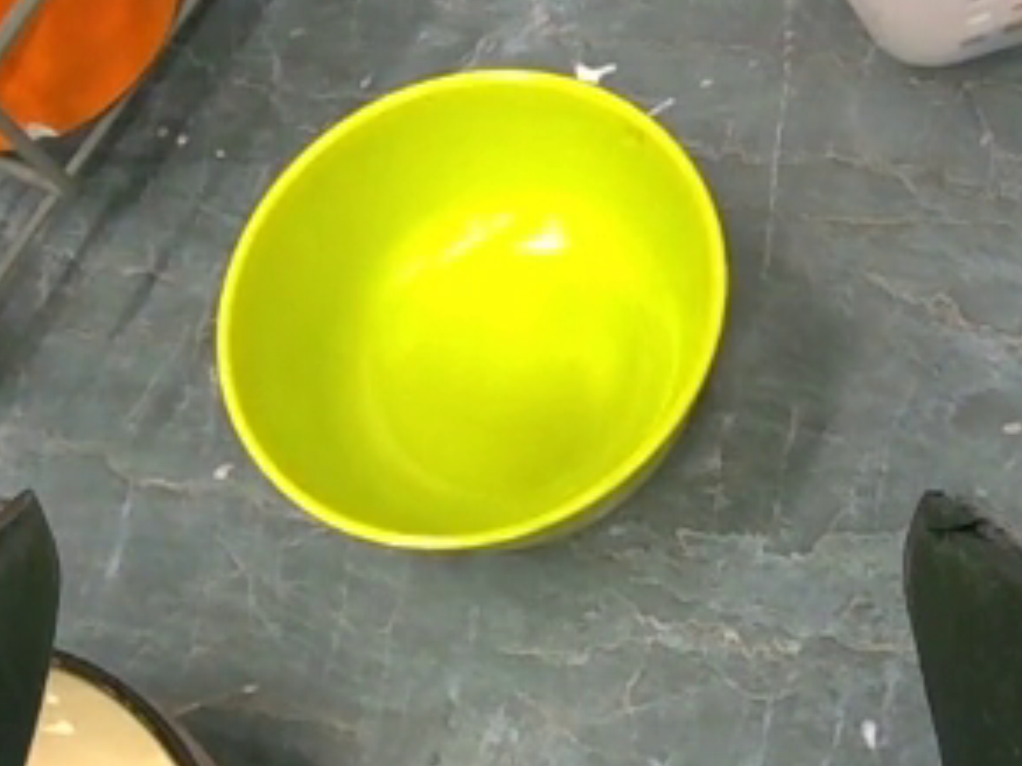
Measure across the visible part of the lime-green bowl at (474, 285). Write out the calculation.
Physical size ≈ 10.9 cm
Edges: (472, 71), (472, 547)
Apparent size = 547 − 71 = 476 px
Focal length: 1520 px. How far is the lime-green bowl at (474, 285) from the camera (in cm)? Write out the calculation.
Distance from the camera = focal length × physical size ÷ apparent size = 1520 × 10.9 ÷ 476 = 34.8 cm
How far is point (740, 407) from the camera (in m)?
0.353
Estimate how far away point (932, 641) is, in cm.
14.2
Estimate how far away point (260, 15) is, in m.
0.441
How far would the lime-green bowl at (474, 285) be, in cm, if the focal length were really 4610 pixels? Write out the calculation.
Distance from the camera = focal length × physical size ÷ apparent size = 4610 × 10.9 ÷ 476 = 105.6 cm
